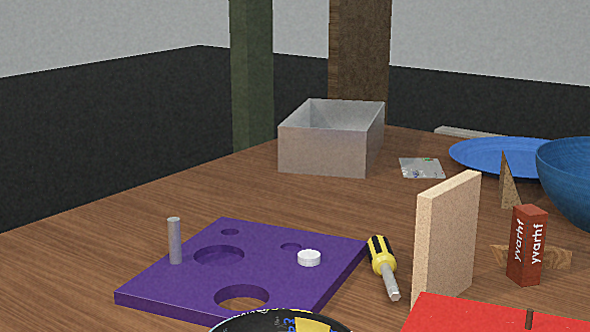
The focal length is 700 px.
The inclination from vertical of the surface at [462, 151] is 61 degrees.
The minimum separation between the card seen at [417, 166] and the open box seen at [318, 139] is 3.2 cm.
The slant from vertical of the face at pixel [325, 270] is 90 degrees.
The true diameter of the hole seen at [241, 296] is 4.6 cm.
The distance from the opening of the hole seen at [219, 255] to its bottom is 0.8 cm.
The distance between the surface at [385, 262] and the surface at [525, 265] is 12.0 cm.
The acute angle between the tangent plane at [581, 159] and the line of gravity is 23 degrees.
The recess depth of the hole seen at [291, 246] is 0.4 cm.
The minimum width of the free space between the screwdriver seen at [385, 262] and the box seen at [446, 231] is 1.2 cm.
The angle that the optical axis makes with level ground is 18 degrees.
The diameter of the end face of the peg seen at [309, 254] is 2.1 cm.
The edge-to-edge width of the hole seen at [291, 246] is 2.0 cm.
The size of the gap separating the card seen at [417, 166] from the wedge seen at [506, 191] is 7.6 cm.
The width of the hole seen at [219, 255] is 4.8 cm.
